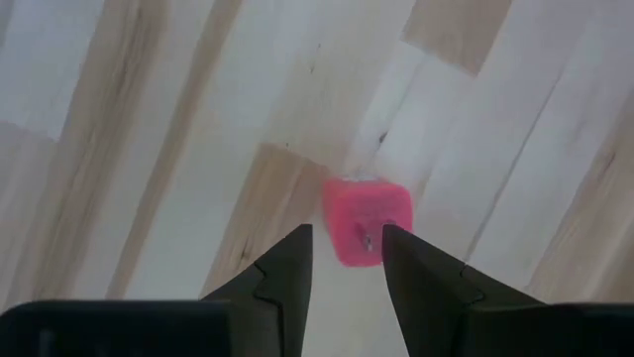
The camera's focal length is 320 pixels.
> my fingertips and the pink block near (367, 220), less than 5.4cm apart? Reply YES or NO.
YES.
